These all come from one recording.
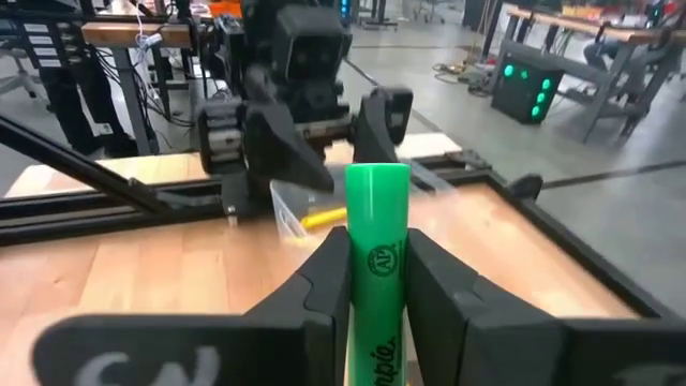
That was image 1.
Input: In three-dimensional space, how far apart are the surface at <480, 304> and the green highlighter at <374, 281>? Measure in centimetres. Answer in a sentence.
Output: Measured point to point, the surface at <480, 304> and the green highlighter at <374, 281> are 3.8 centimetres apart.
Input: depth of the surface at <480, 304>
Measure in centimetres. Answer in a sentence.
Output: From the lens, the surface at <480, 304> is about 6.2 centimetres away.
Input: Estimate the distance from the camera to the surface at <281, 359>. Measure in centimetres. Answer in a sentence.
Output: By my estimate, the surface at <281, 359> is 3.7 centimetres from the camera.
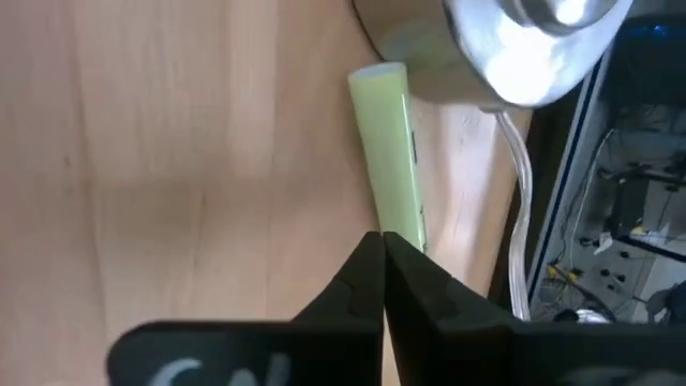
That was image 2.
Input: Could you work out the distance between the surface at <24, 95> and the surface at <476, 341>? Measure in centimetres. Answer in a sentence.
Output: From the surface at <24, 95> to the surface at <476, 341> it is 10.7 centimetres.
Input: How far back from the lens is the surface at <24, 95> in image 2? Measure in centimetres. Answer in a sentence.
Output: The estimated depth of the surface at <24, 95> in image 2 from the camera is 8.2 centimetres.
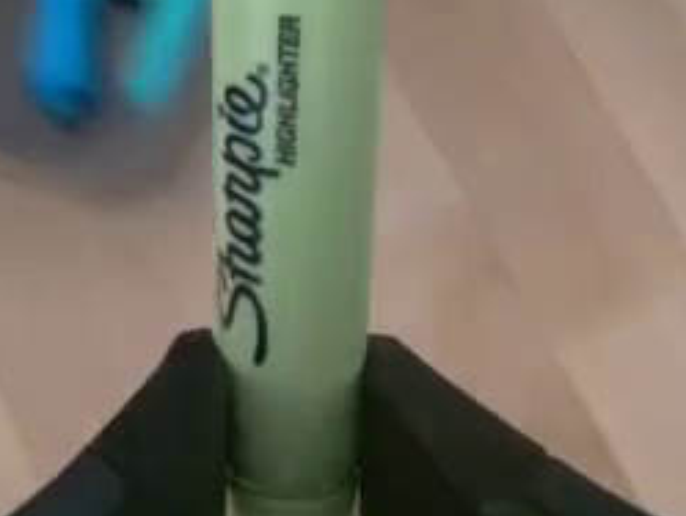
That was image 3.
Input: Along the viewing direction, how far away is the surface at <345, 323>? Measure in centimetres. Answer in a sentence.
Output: The z-distance from the camera to the surface at <345, 323> is 9.5 centimetres.
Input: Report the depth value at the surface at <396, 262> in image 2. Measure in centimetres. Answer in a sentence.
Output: The distance from the camera to the surface at <396, 262> in image 2 is 8.0 centimetres.
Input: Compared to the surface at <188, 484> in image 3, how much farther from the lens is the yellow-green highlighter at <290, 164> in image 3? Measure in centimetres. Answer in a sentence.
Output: The extra depth of the yellow-green highlighter at <290, 164> in image 3 over the surface at <188, 484> in image 3 is 2.1 centimetres.
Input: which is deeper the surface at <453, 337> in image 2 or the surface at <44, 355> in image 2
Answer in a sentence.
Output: Out of the surface at <453, 337> in image 2 and the surface at <44, 355> in image 2, the one further from the camera is the surface at <44, 355> in image 2.
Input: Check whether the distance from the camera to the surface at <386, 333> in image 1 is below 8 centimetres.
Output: no
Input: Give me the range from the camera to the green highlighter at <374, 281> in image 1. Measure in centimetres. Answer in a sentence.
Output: The picture puts the green highlighter at <374, 281> in image 1 at a depth of 9.6 centimetres.
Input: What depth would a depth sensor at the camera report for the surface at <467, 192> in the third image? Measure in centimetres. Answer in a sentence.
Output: The picture puts the surface at <467, 192> in the third image at a depth of 27.2 centimetres.
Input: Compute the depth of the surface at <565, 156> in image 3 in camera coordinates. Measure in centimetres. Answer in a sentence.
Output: Measured from the camera, the surface at <565, 156> in image 3 is 27.9 centimetres away.
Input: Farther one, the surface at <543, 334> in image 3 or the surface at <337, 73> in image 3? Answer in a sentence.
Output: Between the surface at <543, 334> in image 3 and the surface at <337, 73> in image 3, the more distant from the lens is the surface at <543, 334> in image 3.
